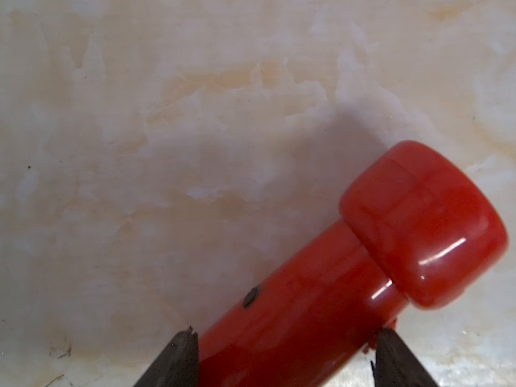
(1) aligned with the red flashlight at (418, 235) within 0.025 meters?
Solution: no
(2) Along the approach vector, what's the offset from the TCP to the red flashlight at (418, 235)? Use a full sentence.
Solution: Ignoring sideways offset, the red flashlight at (418, 235) is ahead of the fingertips along the gripper's axis by 0.6 centimeters.
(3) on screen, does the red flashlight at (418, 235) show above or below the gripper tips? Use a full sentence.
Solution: The red flashlight at (418, 235) appears above the gripper tips in the image.
